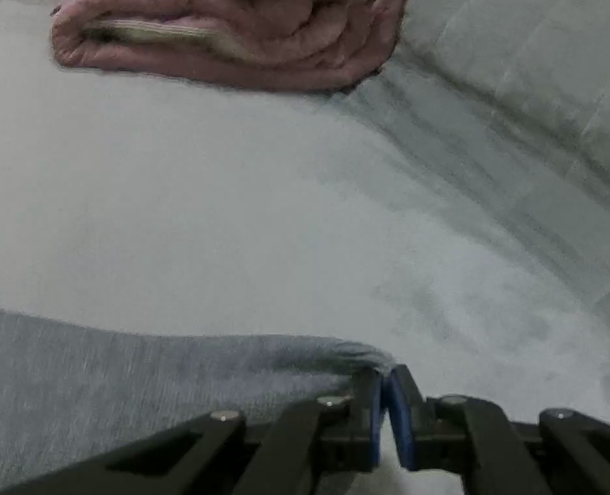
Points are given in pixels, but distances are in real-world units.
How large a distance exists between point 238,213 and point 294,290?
3.60 inches

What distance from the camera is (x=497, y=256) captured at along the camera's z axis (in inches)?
15.73

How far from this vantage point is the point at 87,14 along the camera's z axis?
54.6 centimetres

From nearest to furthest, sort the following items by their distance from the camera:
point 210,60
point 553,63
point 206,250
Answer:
1. point 206,250
2. point 553,63
3. point 210,60

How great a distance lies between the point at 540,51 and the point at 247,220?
1.380ft

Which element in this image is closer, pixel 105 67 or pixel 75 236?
pixel 75 236

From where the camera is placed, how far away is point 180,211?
336mm

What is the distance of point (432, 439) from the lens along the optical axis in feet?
0.282

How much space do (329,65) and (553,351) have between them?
0.586 meters

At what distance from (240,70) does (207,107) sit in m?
0.149

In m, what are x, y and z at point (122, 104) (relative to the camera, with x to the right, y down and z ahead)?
(-0.204, -0.154, 0.486)

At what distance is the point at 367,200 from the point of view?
0.438m

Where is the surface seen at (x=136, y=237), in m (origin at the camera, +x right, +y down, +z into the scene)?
(-0.108, -0.007, 0.297)

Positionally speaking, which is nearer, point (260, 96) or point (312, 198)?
point (312, 198)

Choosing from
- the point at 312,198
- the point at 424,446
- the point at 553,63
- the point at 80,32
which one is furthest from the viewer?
the point at 80,32

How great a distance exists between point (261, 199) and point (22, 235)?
18.9 cm

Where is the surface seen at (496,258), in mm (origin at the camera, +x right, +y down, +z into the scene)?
(165, 9, 396)

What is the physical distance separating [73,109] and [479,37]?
1.693 ft

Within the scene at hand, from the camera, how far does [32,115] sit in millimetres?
404

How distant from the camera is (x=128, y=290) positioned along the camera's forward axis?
25.4cm

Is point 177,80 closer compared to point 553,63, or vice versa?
point 553,63

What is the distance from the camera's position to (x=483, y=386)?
0.260 m

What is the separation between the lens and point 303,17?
0.691m
